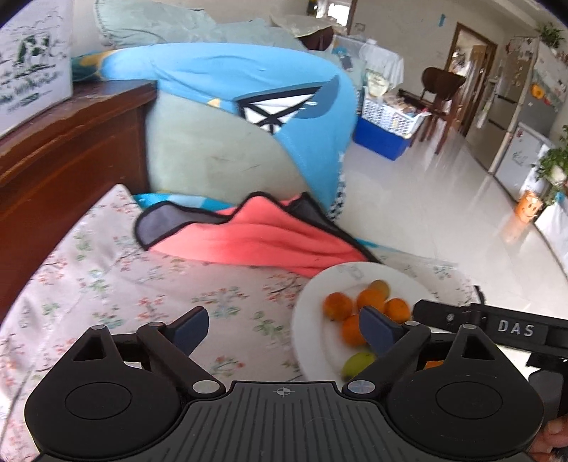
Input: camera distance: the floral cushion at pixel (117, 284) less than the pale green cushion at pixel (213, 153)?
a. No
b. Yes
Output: b.
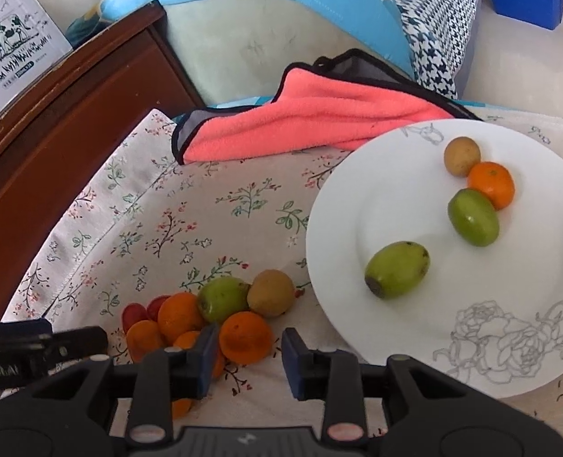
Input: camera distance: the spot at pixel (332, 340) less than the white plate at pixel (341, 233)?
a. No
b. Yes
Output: b.
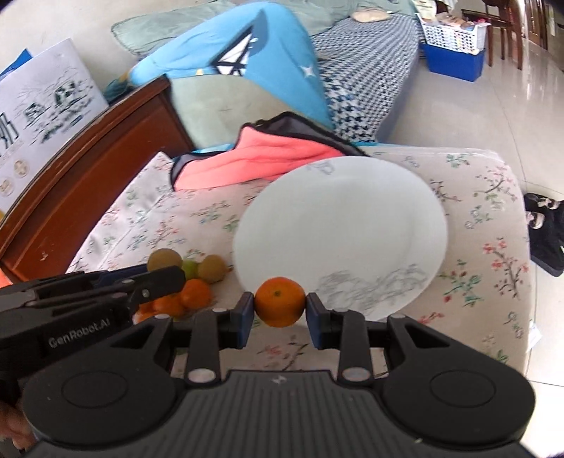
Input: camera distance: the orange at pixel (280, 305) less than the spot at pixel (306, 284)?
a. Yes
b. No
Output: a.
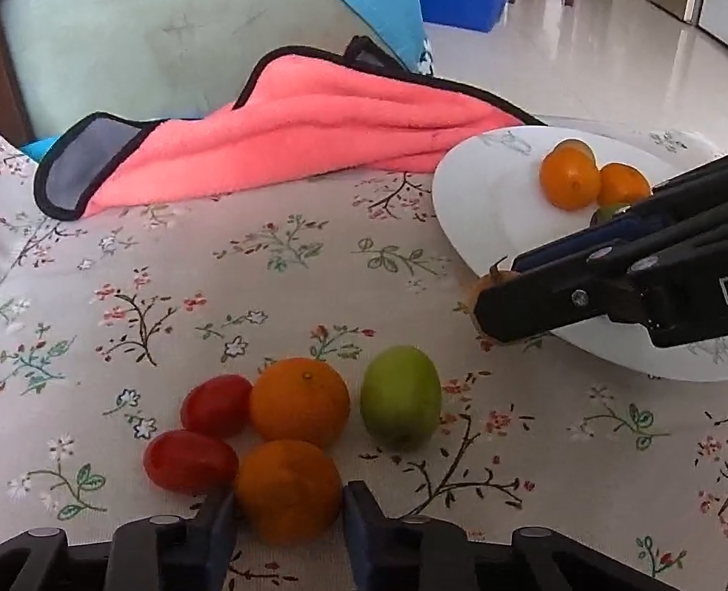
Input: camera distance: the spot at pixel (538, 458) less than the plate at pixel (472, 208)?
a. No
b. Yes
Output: b.
